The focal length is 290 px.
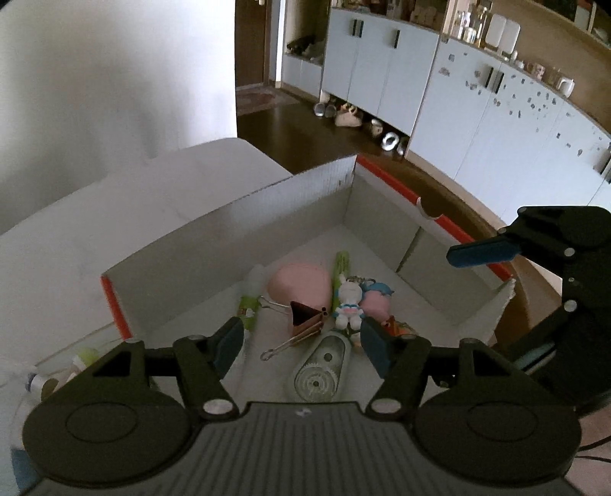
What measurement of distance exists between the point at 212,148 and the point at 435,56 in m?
1.58

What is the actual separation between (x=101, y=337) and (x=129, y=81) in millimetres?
934

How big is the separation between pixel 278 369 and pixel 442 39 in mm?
1818

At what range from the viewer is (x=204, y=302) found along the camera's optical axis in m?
0.27

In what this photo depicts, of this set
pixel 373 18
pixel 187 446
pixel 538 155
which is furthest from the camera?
pixel 373 18

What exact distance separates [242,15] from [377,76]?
1.41 meters

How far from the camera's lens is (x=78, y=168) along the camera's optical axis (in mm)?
798

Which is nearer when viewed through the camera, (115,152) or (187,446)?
(187,446)

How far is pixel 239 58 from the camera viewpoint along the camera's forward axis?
7.175 feet

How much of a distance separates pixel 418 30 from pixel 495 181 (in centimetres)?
103.1

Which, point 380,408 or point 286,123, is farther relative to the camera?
point 286,123

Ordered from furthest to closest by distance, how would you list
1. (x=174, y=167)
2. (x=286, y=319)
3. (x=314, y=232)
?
(x=174, y=167), (x=314, y=232), (x=286, y=319)

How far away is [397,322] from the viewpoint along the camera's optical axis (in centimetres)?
27.3

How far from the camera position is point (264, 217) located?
0.854ft

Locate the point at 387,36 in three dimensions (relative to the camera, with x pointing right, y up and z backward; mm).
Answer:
(556, 1435, -1409)

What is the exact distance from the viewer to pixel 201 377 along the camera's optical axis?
71 mm

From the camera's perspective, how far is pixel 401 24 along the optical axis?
4.198 ft

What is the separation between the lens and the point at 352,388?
9.18 inches

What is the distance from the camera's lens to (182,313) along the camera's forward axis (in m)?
0.26

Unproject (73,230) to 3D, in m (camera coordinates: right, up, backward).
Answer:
(-0.336, 0.036, -0.321)

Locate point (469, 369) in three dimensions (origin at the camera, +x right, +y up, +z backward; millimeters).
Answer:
(49, -34, -69)

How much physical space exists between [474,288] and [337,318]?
135mm
